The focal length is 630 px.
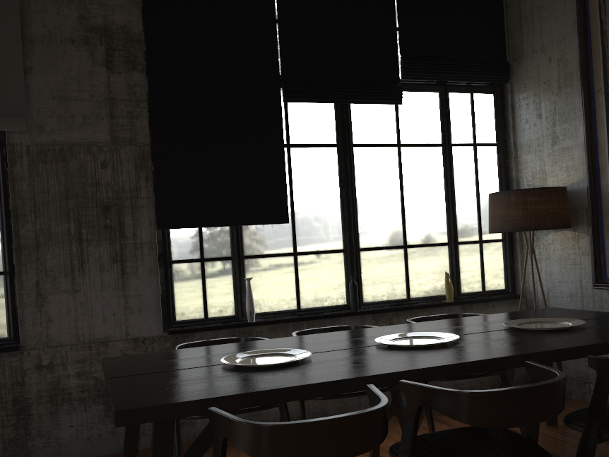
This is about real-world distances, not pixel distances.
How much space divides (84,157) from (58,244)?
2.49 ft

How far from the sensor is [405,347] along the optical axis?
12.3 ft

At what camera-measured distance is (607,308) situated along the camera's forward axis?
569 cm

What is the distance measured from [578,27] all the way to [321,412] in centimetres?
425

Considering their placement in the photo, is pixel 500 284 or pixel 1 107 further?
pixel 500 284

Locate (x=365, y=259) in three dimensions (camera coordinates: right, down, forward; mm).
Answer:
(609, 311, 6236)

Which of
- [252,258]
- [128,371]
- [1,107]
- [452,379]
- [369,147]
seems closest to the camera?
[128,371]

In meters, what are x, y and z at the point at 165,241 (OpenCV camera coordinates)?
(-1.23, 0.11, 5.55)

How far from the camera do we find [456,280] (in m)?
6.53

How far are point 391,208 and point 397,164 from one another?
45cm

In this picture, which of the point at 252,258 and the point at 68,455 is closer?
the point at 68,455

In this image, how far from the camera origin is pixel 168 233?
18.3ft

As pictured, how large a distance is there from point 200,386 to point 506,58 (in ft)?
17.5

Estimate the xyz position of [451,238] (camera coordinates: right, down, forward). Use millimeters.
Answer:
(1543, 105, 6562)

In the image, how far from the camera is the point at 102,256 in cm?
530

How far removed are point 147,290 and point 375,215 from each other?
2356 mm

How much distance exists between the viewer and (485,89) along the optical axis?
6791 millimetres

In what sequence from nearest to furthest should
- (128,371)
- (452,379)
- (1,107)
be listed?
(128,371)
(452,379)
(1,107)

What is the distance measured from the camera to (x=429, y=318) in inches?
212

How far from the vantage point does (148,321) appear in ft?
17.7

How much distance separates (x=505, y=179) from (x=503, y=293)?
1237mm

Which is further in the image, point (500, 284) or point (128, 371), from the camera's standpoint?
point (500, 284)

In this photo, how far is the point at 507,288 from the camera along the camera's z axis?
6.77 m
